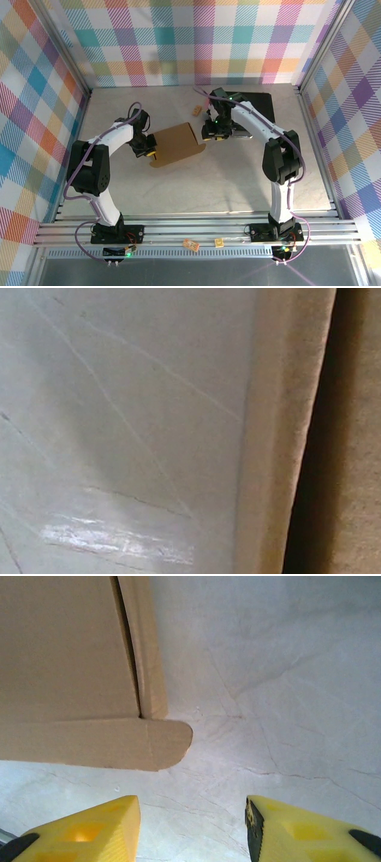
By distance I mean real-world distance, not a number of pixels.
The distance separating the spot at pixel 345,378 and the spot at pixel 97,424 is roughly 2.1 in.
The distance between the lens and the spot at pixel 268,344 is 3.7 in.
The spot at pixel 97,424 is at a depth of 4.1 in.
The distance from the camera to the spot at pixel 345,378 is 3.7 in.
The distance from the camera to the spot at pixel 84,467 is 4.2 in.
